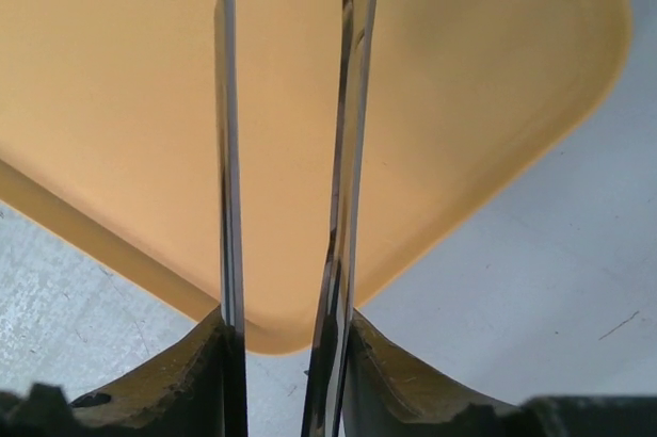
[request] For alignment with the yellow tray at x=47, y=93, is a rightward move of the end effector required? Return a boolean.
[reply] False
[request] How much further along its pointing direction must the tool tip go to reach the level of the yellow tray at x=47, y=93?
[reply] 8.8 centimeters forward.
